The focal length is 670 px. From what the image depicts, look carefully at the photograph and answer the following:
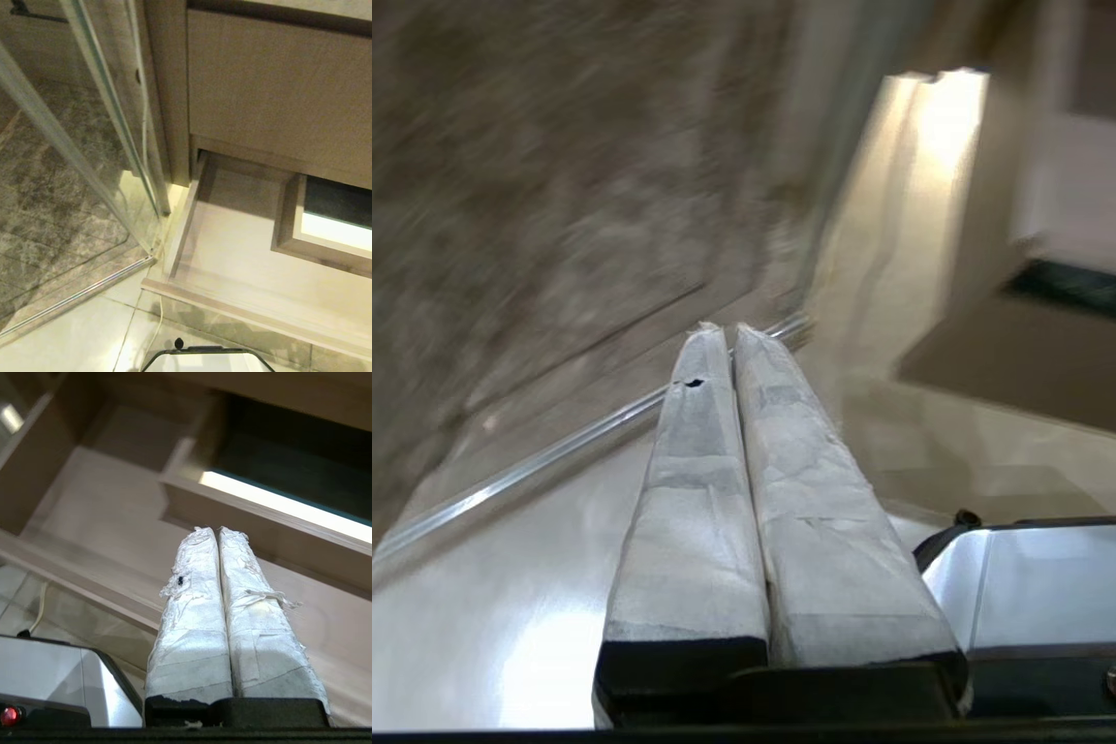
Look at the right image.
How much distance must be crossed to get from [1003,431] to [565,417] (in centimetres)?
46.5

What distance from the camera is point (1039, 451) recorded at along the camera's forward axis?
750 millimetres

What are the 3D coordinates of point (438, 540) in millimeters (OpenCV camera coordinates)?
(-311, 170, 647)

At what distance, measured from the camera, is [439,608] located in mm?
625

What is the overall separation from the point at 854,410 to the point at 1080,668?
0.320m

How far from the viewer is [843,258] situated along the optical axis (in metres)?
0.781

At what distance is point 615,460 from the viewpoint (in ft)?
2.278

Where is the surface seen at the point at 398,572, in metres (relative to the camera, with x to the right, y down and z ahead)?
(-0.346, 0.201, 0.632)

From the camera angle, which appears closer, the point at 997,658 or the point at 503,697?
the point at 997,658

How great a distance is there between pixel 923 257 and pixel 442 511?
1.939ft

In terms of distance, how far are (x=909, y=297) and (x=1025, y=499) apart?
0.811 ft

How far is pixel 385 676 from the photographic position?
59.7 cm

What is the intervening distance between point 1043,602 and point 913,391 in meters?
0.282

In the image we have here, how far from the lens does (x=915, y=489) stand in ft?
2.376

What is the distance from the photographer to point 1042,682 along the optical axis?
1.595ft

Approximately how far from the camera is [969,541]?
0.539 metres

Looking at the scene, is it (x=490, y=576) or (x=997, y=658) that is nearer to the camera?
(x=997, y=658)

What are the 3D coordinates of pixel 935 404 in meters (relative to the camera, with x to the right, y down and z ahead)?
(0.200, 0.035, 0.749)

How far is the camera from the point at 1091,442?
0.762 meters

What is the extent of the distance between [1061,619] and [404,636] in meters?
0.569

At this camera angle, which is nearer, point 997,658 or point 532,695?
point 997,658
